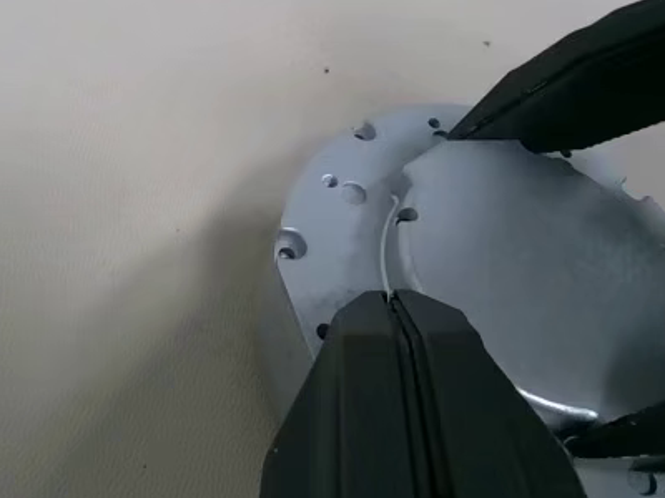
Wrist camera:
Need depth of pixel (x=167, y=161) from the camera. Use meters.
The depth is 0.143 m.
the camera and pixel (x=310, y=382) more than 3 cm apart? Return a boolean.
True
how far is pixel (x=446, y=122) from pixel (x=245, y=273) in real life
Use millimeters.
~54 mm
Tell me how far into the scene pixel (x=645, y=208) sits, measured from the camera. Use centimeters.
Pixel (x=645, y=208) sits about 13.6 cm away.
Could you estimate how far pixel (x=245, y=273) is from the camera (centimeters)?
Roughly 13.5 cm.
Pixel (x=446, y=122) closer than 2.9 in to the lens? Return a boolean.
False
